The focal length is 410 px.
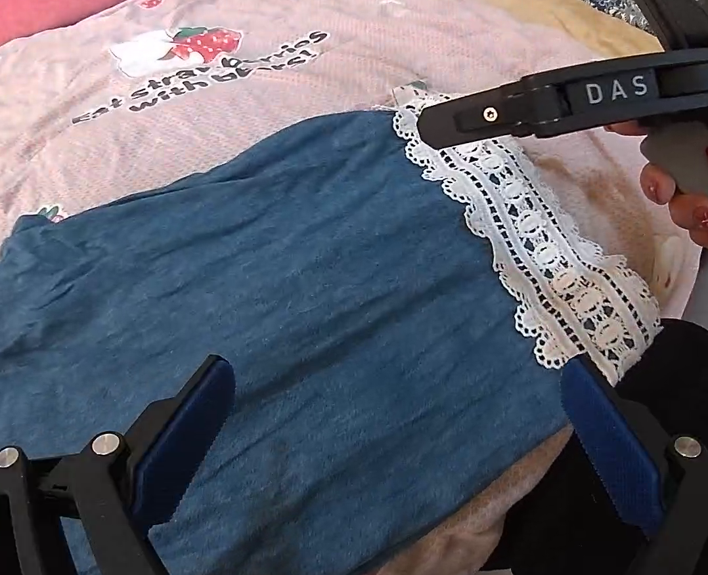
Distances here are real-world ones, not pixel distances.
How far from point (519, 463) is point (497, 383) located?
4.2cm

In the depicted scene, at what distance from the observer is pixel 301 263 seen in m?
0.180

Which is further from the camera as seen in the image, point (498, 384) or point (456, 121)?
point (498, 384)

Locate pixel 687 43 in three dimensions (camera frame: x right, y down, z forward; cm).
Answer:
(10.8, -7.9, 8.0)

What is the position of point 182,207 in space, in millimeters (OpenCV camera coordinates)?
(-89, -39, 192)

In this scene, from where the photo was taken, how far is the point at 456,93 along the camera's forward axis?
0.950 ft

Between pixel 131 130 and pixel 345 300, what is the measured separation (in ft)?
0.763

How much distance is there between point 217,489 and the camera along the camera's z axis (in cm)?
13.1

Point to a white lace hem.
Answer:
(553, 252)

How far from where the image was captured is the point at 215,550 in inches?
4.67

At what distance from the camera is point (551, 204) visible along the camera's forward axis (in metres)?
0.199

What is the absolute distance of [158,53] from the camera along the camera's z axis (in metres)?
0.343

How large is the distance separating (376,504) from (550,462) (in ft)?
0.301

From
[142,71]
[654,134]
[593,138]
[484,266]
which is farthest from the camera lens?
[142,71]

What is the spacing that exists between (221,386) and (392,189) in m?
0.136

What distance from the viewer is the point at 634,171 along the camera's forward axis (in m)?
0.250

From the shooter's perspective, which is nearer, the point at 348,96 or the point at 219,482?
the point at 219,482

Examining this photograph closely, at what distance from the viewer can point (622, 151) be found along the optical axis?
0.260 metres
